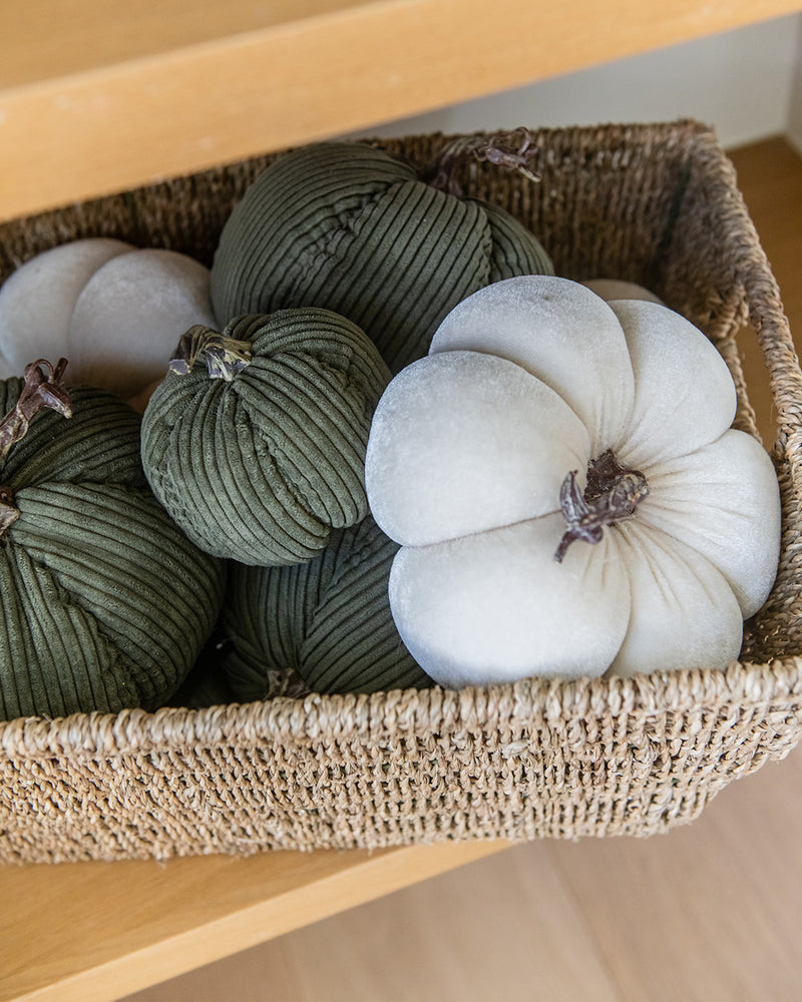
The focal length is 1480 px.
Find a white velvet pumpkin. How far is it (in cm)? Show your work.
Location: (534, 492)
Opposite edges: (429, 354), (736, 654)
Span in the image = √((736 − 429)² + (654 − 354)²) = 429 px
Physical span ≈ 17.5 cm
Distance from the camera = focal length × physical span / span in the image = 1480 × 17.5 / 429 = 60.4 cm
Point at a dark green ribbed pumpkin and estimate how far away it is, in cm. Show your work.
Location: (365, 244)
Opposite edges: (224, 235), (548, 260)
Span in the image = √((548 − 224)² + (260 − 235)²) = 325 px
Physical span ≈ 15.0 cm
Distance from the camera = focal length × physical span / span in the image = 1480 × 15.0 / 325 = 68.3 cm
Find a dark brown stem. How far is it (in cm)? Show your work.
Location: (482, 149)
Opposite edges: (421, 171), (534, 144)
Span in the image = √((534 − 421)² + (171 − 144)²) = 116 px
Physical span ≈ 5.5 cm
Distance from the camera = focal length × physical span / span in the image = 1480 × 5.5 / 116 = 70.2 cm
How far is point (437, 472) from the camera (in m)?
0.583
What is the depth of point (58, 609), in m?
0.617
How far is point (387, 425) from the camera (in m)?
0.597
